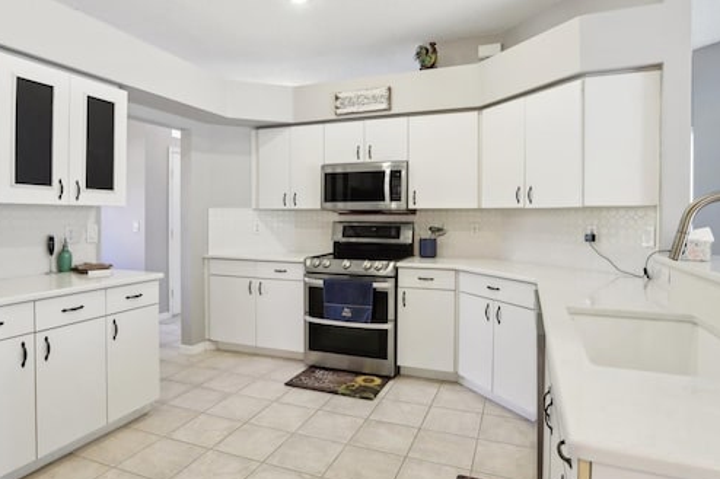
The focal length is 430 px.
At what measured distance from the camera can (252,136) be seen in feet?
13.9

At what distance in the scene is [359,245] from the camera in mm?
4003

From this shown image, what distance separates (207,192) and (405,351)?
2.39 m

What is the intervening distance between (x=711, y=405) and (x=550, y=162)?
7.56 ft

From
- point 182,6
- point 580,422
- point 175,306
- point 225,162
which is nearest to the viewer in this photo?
point 580,422

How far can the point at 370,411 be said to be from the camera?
9.67 feet

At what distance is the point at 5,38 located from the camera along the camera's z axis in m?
2.04

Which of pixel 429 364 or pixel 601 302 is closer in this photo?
pixel 601 302

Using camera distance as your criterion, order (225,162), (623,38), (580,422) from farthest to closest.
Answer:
1. (225,162)
2. (623,38)
3. (580,422)

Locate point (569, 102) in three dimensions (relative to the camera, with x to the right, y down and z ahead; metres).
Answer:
(1.34, -0.89, 2.75)

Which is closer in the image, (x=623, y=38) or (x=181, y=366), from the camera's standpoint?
(x=623, y=38)

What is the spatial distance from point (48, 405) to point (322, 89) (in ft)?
10.3

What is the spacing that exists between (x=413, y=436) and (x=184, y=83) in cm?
305

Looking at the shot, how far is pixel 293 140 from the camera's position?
4080 mm

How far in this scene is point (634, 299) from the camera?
194 cm

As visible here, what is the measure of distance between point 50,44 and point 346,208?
2.39 m

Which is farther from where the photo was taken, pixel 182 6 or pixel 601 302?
pixel 182 6

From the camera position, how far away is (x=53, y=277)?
2519 millimetres

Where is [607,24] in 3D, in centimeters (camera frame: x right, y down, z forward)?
(146, -128, 251)

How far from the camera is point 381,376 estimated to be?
11.6 feet

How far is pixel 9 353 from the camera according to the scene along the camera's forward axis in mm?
1940

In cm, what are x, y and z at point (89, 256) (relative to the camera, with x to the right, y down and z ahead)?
(-193, 12, 295)

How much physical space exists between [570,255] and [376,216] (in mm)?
1684
